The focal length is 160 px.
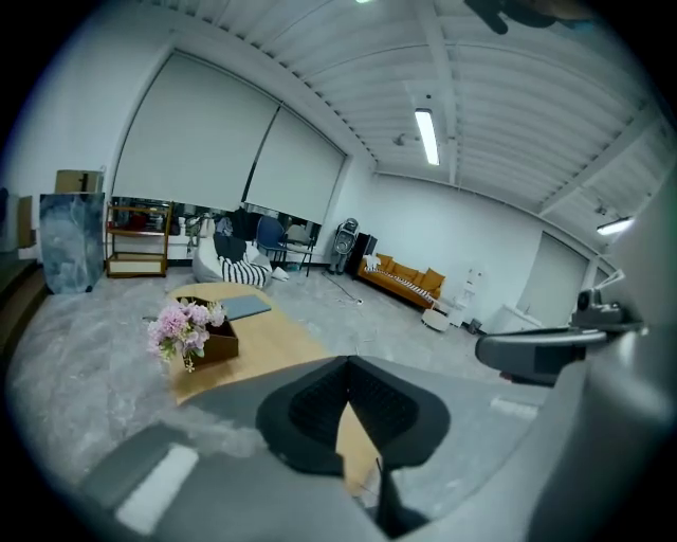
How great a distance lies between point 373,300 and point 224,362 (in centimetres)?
242.8

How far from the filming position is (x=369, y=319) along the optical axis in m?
1.953

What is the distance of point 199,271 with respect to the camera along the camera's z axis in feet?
4.312

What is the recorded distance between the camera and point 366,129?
2.272 m

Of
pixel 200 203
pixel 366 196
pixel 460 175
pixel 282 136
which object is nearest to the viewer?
pixel 200 203

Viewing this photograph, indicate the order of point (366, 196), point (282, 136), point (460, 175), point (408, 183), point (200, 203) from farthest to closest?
point (366, 196) → point (408, 183) → point (460, 175) → point (282, 136) → point (200, 203)

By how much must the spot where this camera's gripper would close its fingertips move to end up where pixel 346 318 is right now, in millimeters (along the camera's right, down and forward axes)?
(43, 450, 1696)

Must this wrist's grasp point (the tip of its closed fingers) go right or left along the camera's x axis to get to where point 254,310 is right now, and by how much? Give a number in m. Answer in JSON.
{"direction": "left", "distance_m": 0.399}

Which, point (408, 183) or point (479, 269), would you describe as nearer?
point (479, 269)

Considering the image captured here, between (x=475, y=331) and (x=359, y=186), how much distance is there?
3.896 metres

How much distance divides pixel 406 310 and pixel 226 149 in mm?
3623

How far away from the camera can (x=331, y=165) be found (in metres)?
2.813

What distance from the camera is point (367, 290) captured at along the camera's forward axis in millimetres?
3028

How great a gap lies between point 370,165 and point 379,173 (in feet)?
0.892

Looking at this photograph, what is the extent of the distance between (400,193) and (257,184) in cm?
289.0

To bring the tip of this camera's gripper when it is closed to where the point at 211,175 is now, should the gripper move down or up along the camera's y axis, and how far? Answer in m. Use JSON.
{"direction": "up", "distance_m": 1.311}

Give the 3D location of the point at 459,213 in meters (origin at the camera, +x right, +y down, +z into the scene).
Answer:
(2.341, -1.224, 2.652)

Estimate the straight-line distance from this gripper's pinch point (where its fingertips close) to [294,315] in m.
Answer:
1.527

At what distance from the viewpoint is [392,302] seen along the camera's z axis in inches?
111.18

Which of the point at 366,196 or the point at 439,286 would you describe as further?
the point at 366,196

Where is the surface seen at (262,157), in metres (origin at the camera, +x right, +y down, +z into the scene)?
(-1.160, -1.724, 1.893)

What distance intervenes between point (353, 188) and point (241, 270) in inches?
112.06

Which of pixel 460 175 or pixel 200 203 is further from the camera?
pixel 460 175

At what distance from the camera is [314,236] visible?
3.341 metres

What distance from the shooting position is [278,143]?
194.1cm

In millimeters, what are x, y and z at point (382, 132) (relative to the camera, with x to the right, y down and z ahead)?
(710, -2500, 2225)

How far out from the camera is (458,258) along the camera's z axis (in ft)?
8.945
